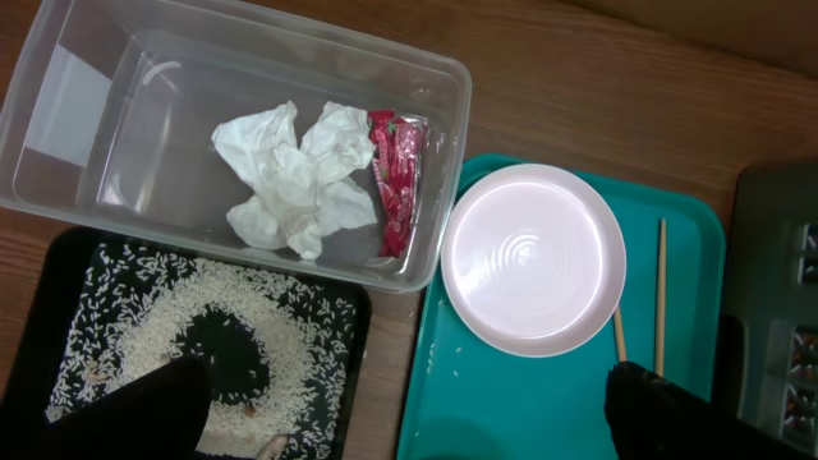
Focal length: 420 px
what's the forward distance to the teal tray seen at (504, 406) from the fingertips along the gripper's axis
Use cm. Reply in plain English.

The forward offset of the teal tray seen at (504, 406) from the gripper's fingertips along the gripper's axis is 21.7 centimetres.

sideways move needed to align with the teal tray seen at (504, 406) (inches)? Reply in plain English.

The lateral offset of the teal tray seen at (504, 406) from the gripper fingertips is 3.6 inches to the right.

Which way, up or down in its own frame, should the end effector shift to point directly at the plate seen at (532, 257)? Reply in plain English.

For pointing at the plate seen at (532, 257), the required vertical shift in the gripper's own frame is down.

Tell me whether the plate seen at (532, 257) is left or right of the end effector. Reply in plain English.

To center on the plate seen at (532, 257), the arm must translate right.

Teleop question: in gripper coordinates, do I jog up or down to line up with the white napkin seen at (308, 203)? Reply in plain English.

For pointing at the white napkin seen at (308, 203), the required vertical shift in the gripper's frame is down.

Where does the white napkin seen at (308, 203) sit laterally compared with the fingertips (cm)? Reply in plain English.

The horizontal offset in the image from the tool tip to the white napkin seen at (308, 203) is 8.7 centimetres to the left.

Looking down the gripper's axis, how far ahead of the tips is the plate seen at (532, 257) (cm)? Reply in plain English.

The forward distance from the fingertips along the gripper's pointing direction to the plate seen at (532, 257) is 29.4 centimetres.

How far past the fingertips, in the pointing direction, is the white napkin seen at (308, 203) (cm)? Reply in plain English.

Along the gripper's pointing direction, the white napkin seen at (308, 203) lies ahead of the fingertips by 26.1 centimetres.

